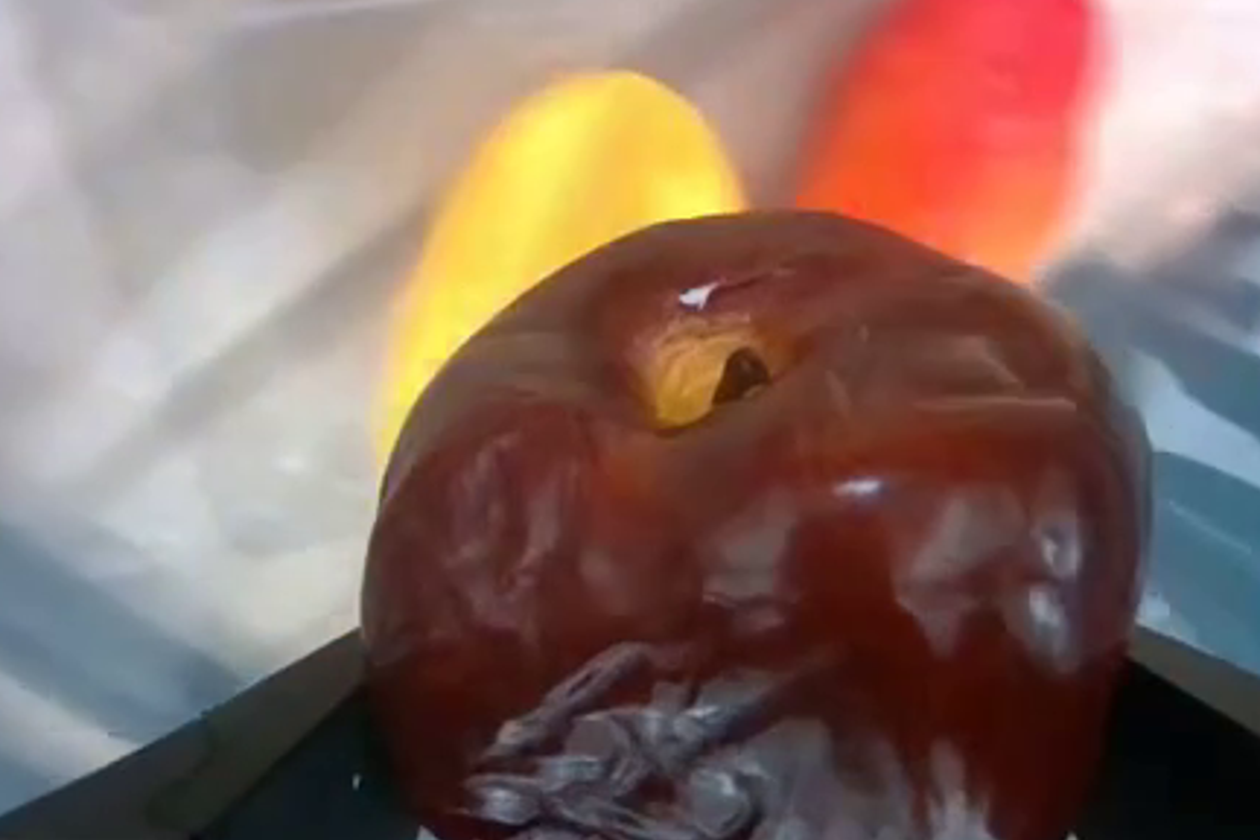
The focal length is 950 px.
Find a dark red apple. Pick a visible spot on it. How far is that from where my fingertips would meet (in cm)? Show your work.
Where the fingertips would meet: pixel (750, 639), depth ~ 11.0 cm
Dark red apple: pixel (742, 581), depth ~ 6.8 cm
Forward = object depth - fingertip depth = 6.8 - 11.0 = -4.2 cm
Right of the fingertips ~ -0.4 cm
Down from the fingertips ~ -1.1 cm
Straight-line distance = sqrt(forward**2 + right**2 + down**2) = sqrt((-4.2)**2 + (-0.4)**2 + (-1.1)**2) = 4.4 cm
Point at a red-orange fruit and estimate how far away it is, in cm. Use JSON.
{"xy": [963, 86], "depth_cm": 18.9}
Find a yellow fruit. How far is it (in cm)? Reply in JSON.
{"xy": [555, 202], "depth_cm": 18.6}
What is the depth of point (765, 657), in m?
0.070
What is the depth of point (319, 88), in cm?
19.3
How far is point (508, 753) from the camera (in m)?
0.076
